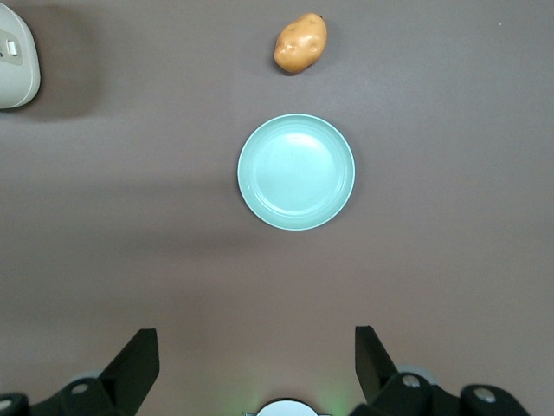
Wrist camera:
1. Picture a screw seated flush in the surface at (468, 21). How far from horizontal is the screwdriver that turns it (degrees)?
90 deg
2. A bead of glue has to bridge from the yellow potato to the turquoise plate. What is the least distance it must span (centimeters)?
6.1cm
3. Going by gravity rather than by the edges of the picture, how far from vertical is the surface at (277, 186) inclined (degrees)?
89 deg
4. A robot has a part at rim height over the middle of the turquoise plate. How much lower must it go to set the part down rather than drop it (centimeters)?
1.1cm
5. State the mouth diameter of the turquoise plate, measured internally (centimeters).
18.3cm
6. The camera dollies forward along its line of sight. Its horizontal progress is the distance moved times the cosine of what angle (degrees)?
77 deg
